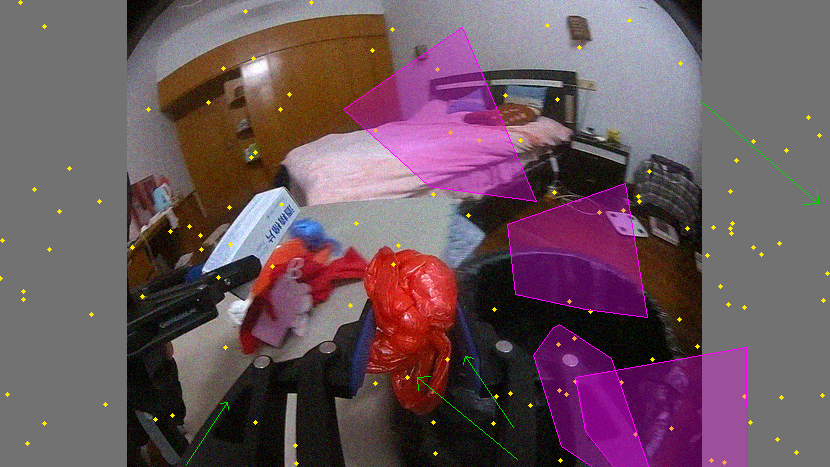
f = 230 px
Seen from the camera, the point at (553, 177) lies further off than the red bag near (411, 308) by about 1.322 meters.
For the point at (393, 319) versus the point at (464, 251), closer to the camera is the point at (393, 319).
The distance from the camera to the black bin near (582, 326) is 0.248 meters.
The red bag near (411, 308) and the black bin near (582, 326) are 0.306 meters apart.
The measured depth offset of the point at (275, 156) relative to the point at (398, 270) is 2.467 meters.
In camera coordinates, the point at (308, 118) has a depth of 2.643 meters.
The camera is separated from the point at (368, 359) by 0.085 meters.
